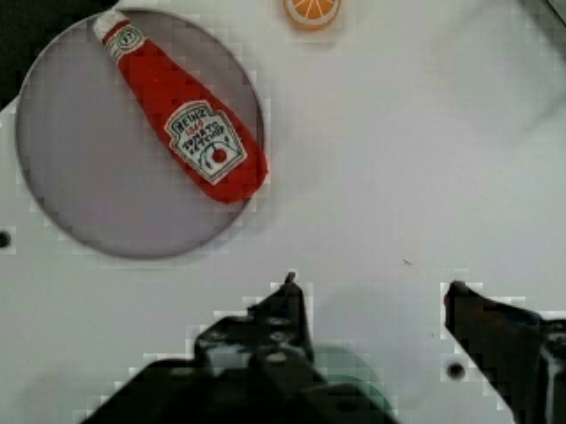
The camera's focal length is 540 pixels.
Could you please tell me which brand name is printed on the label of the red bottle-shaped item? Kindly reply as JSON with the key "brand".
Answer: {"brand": "Heinz"}
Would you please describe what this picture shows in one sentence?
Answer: A dark gripper is held over a white surface, with a red ketchup bottle-shaped item lying on a round grey plate, a small orange-slice item near the top and a greenish round object partly hidden behind the gripper.
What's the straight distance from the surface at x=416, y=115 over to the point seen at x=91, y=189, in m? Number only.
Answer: 0.327
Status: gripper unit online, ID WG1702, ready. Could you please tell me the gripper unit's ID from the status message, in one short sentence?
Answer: The gripper unit's ID is WG1702.
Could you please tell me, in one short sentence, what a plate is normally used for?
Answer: A plate is normally used for serving or holding food.
